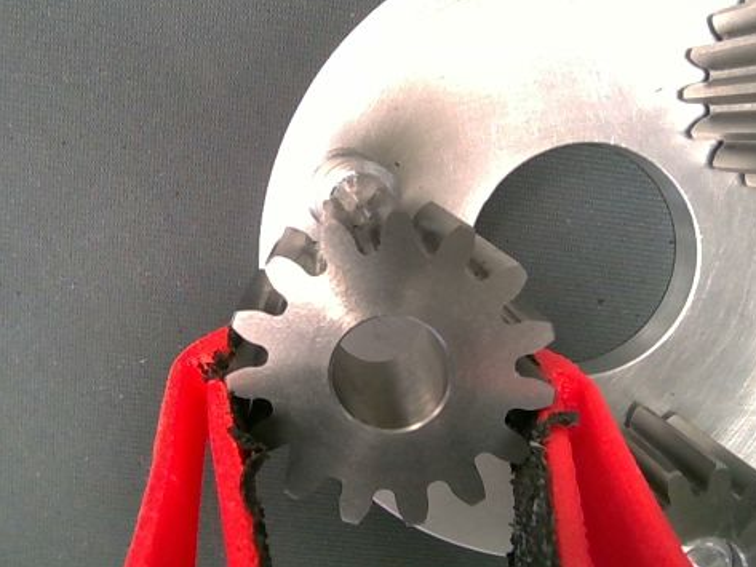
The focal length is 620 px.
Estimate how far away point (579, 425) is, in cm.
7.5
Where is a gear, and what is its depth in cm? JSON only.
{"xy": [393, 344], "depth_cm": 9.1}
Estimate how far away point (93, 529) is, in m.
0.14
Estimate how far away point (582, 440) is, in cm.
7.4
